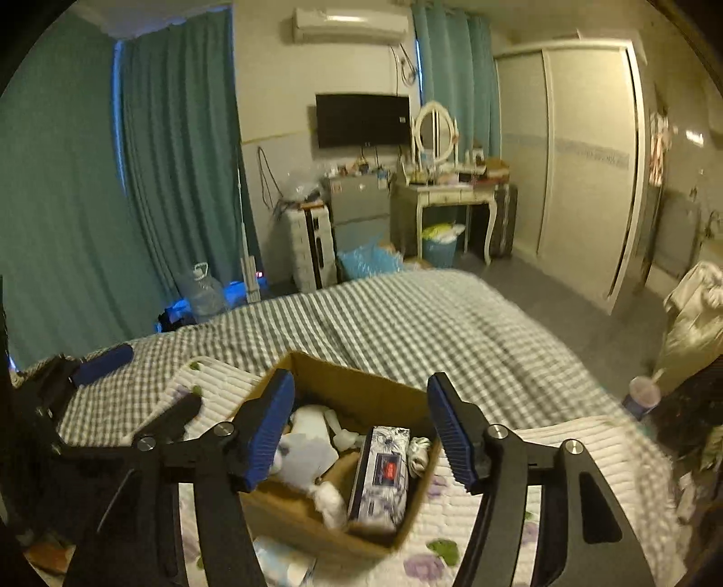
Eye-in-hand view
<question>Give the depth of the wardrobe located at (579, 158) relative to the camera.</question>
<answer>136.7cm</answer>
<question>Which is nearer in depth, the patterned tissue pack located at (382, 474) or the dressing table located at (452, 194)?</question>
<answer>the patterned tissue pack</answer>
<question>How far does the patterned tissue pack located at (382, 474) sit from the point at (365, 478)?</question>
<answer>1.7cm</answer>
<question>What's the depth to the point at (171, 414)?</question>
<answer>11.4cm</answer>
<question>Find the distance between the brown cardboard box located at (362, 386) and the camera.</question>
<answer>32.9cm</answer>
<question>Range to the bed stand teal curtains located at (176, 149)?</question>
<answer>144.4cm</answer>
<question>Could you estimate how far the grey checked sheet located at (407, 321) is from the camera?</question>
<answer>54.3cm</answer>
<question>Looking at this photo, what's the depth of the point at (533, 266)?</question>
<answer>211.8cm</answer>
